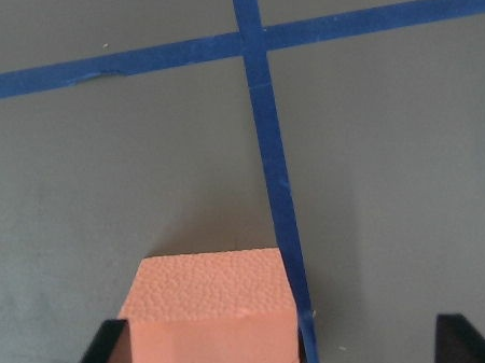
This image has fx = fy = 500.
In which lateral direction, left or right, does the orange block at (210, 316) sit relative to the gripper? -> From what I can see, left.
